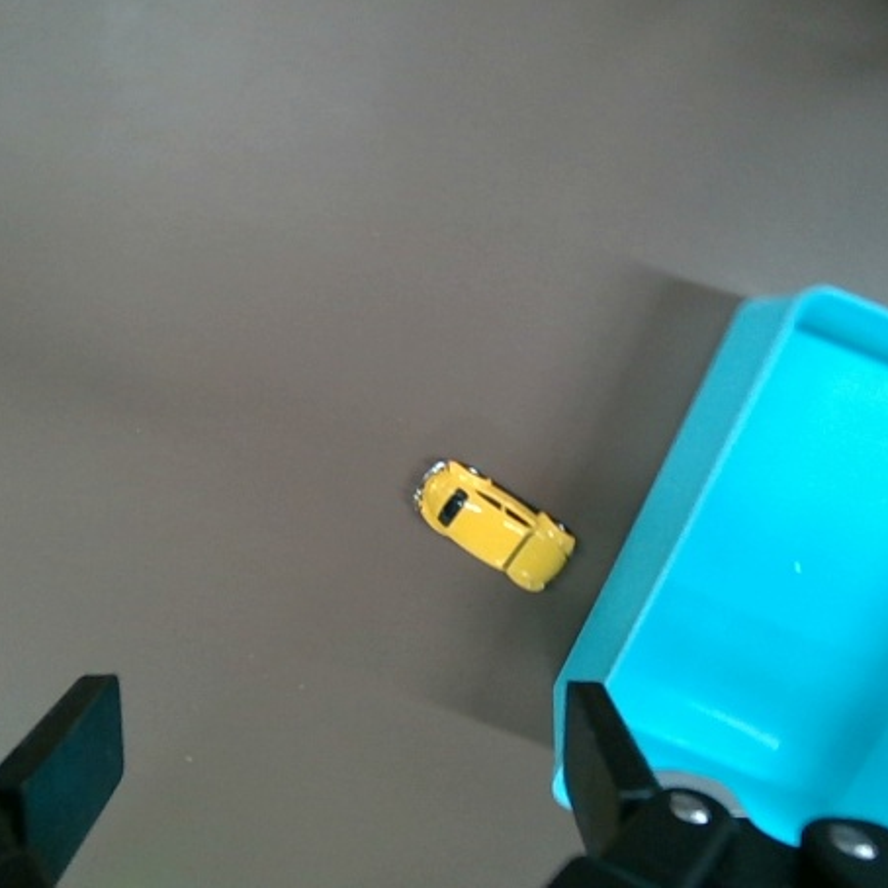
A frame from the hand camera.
### Along the line the hand is pointing, how far ahead of the fingertips does the yellow beetle car @ (495, 523) lie, in metres?
0.309

### gripper to the yellow beetle car @ (495, 523): go left or go right?
right

